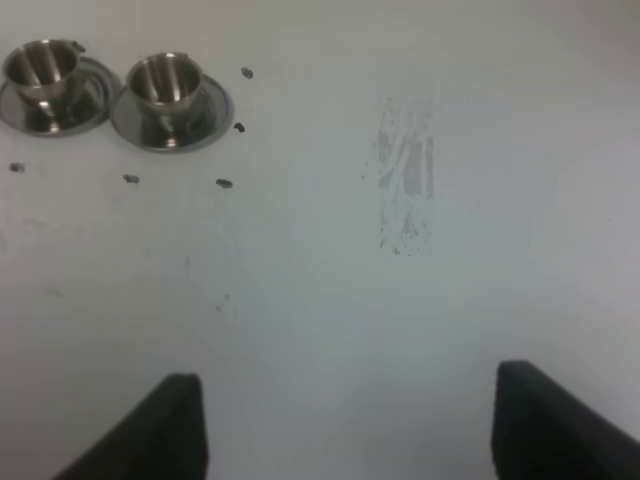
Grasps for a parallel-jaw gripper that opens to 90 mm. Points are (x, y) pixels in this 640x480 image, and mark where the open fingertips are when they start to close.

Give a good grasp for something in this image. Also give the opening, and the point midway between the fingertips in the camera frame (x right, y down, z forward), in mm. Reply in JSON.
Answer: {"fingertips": [[120, 114], [223, 98]], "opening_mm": 82, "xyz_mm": [-120, -109, 492]}

